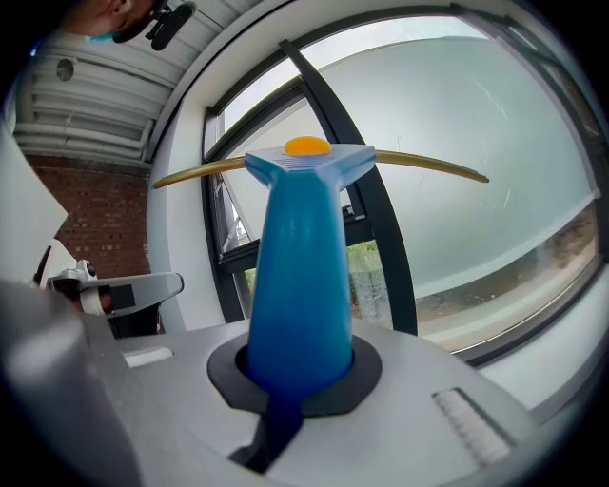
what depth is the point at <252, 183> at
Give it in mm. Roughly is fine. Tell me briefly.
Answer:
It's 808 mm away.
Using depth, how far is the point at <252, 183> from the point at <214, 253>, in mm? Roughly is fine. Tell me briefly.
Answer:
About 492 mm.
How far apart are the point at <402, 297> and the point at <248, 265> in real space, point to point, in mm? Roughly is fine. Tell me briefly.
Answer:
I'd say 674 mm.
